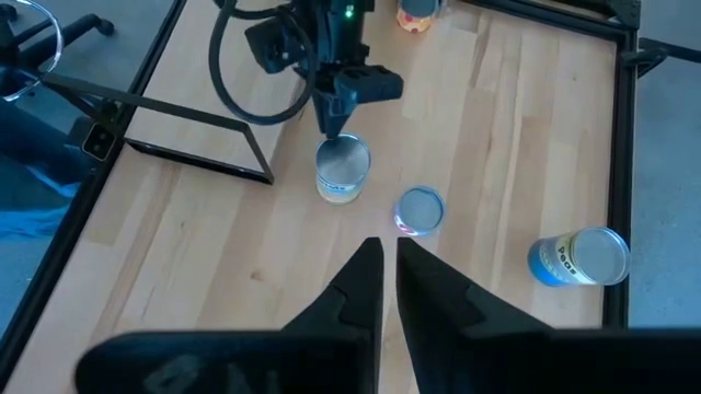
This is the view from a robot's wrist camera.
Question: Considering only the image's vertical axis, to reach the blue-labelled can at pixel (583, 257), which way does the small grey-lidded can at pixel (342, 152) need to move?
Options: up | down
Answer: down

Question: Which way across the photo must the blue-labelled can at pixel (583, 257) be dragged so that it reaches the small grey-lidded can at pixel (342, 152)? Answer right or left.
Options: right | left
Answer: left

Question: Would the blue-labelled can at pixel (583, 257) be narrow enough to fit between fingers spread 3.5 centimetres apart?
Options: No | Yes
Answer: No

